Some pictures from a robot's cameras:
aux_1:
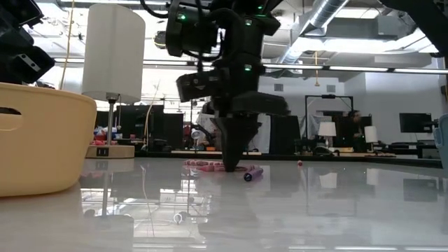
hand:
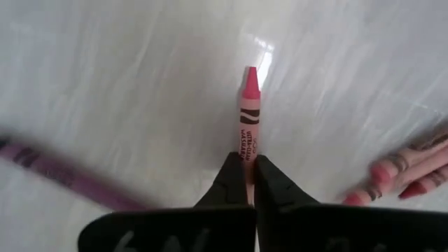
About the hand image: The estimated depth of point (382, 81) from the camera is ten centimetres.
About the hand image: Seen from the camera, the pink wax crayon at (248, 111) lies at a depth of nine centimetres.
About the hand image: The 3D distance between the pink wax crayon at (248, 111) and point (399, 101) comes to seven centimetres.
